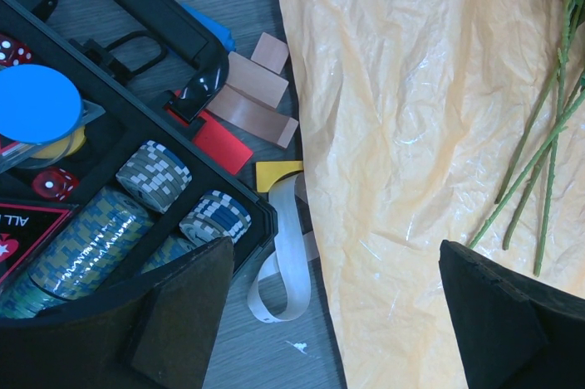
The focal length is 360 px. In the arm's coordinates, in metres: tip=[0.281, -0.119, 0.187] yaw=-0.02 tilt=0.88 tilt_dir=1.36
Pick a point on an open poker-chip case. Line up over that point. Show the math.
Open poker-chip case: at (155, 173)
Where the gripper would land: (295, 220)
Offset right in the picture ~ -0.095 m
Offset up in the picture ~ 0.034 m
Picture right, in the arm's axes = (cos(yaw), sin(yaw)) = (cos(-0.02), sin(-0.02)) = (1.000, -0.020)
Picture up, in the arm's axes = (-sin(yaw), cos(yaw)) = (0.020, 1.000)
Move = offset right * picture right + offset up * picture up = -0.095 * (1.000, -0.020) + 0.034 * (0.020, 1.000) = (-0.094, 0.036) m
Goal = tip + move = (0.281, -0.119) + (-0.094, 0.036) = (0.187, -0.083) m
Distance to move = sqrt((-0.094)**2 + 0.036**2) = 0.101 m
Lined up to begin with (within 0.02 m)? 0.101 >= 0.02, so no
